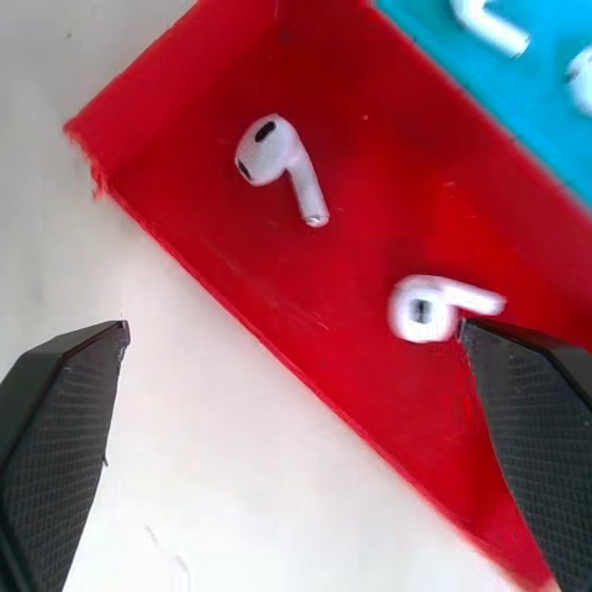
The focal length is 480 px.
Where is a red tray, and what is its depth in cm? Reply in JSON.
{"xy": [433, 194], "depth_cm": 17.9}
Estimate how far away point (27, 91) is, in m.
0.17
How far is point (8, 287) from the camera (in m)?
0.17
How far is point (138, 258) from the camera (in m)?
0.17
